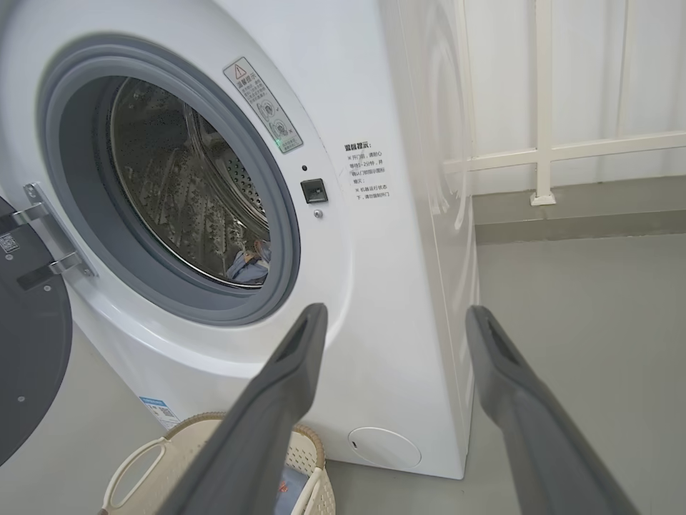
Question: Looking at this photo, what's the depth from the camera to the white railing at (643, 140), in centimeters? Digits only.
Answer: 79.9

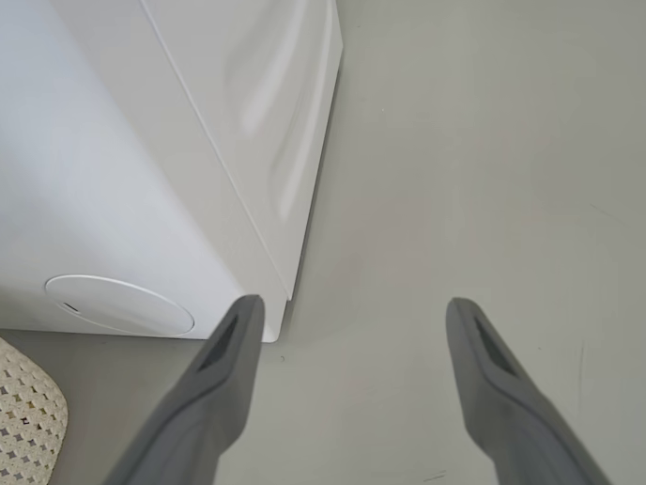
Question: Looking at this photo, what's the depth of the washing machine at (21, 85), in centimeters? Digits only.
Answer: 16.6

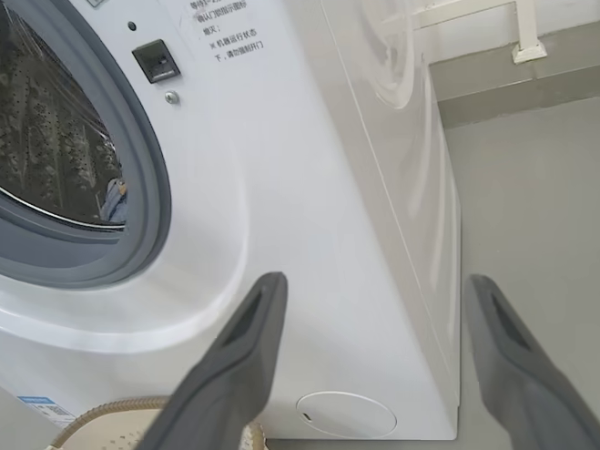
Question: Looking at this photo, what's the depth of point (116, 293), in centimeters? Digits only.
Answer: 44.4

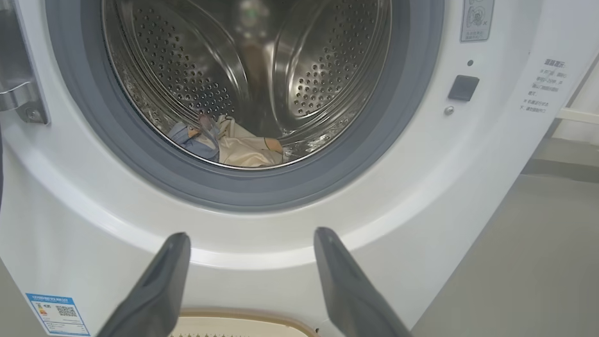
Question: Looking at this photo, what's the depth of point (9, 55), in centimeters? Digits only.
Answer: 23.4

